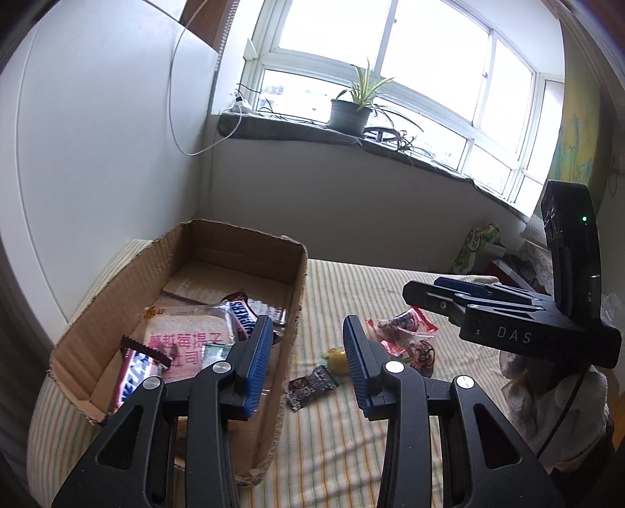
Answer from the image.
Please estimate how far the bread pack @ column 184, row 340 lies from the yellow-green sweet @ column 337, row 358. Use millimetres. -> about 144 mm
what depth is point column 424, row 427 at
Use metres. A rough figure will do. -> about 0.05 m
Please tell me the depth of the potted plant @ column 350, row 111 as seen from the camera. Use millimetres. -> about 683 mm
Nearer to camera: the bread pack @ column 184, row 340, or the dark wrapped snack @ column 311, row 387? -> the bread pack
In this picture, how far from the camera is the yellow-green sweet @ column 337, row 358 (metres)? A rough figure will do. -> about 0.22 m
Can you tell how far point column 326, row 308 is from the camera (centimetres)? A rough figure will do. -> about 30 cm
